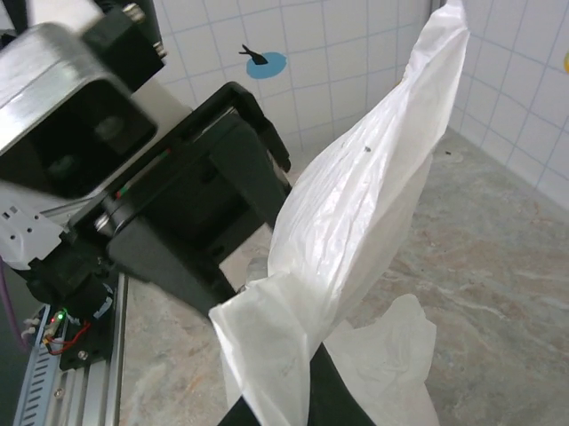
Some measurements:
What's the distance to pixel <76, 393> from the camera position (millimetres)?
457 millimetres
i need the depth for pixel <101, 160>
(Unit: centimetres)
11.4 centimetres
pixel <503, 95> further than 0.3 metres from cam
Yes
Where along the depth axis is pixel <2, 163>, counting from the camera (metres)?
0.087 metres
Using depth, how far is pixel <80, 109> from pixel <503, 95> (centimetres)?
74.6 centimetres
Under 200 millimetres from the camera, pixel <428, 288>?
No
